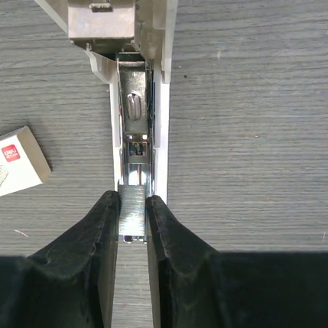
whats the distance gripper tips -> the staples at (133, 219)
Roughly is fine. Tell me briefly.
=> Measured from the fingertips, the staples at (133, 219) is 0.01 m away.
